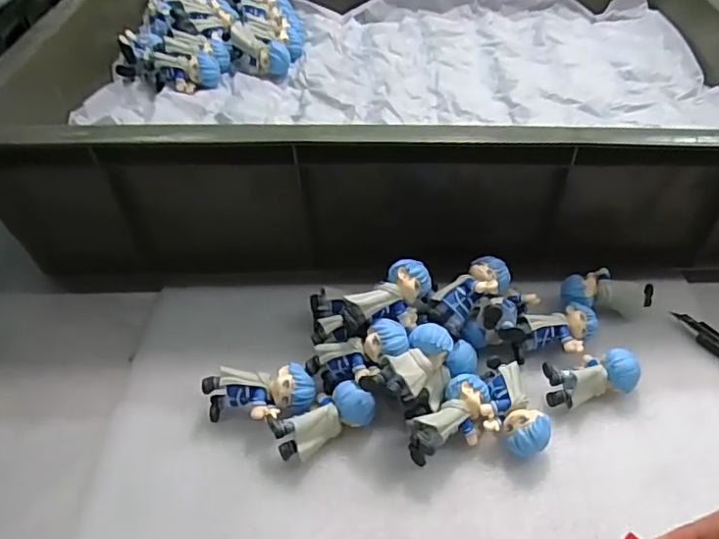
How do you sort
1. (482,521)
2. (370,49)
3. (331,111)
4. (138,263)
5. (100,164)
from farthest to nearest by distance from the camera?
1. (370,49)
2. (331,111)
3. (138,263)
4. (100,164)
5. (482,521)

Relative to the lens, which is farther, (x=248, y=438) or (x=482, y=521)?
(x=248, y=438)

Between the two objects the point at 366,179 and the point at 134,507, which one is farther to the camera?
the point at 366,179

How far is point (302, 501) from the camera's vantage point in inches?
12.41

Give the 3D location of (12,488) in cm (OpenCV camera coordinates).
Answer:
(-19.2, 12.4, 33.6)

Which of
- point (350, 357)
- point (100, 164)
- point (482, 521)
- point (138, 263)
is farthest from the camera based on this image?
point (138, 263)

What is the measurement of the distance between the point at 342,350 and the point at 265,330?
0.093 metres

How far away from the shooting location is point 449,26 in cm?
65.1

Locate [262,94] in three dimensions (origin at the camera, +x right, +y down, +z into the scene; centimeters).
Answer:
(-8.4, -15.7, 55.3)

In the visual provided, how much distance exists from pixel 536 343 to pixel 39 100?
1.315ft

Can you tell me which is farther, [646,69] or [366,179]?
[646,69]

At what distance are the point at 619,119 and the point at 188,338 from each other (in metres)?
0.406

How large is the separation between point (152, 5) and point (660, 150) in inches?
20.89

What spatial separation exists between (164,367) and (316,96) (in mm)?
282

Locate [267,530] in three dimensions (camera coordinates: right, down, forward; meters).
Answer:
(-0.049, 0.143, 0.303)

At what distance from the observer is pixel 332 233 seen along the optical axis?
0.450 meters

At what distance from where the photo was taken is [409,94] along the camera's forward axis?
0.529 metres

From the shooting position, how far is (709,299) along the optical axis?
1.350 ft

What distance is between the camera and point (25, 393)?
0.380 m

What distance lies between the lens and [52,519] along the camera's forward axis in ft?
1.050

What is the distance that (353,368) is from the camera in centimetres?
34.0

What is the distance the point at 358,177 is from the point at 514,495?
0.848 ft

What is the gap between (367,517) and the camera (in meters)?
0.306
